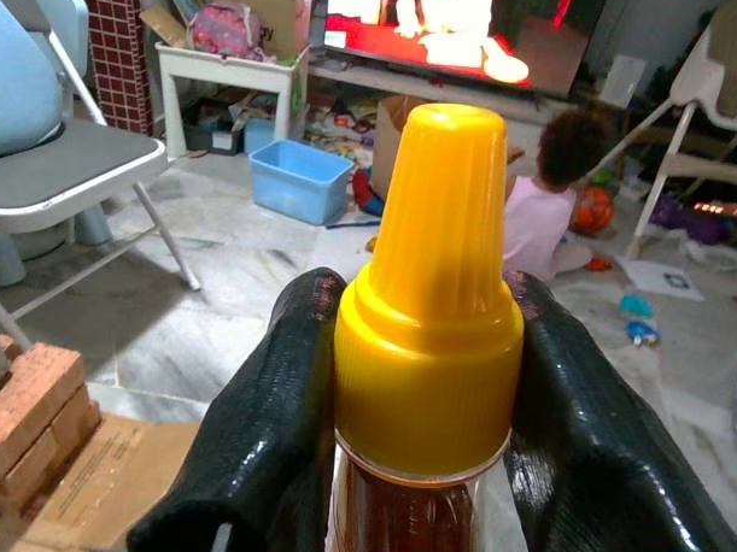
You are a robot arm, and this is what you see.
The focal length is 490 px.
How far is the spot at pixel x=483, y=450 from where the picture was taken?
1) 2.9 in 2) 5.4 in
1) 2.9 in
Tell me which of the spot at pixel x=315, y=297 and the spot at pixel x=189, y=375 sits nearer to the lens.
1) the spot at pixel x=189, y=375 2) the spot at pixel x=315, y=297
2) the spot at pixel x=315, y=297
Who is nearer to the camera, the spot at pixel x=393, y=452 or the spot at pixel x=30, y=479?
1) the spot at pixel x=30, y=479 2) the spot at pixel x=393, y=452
2) the spot at pixel x=393, y=452
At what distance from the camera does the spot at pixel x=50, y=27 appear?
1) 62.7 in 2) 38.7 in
2) 38.7 in
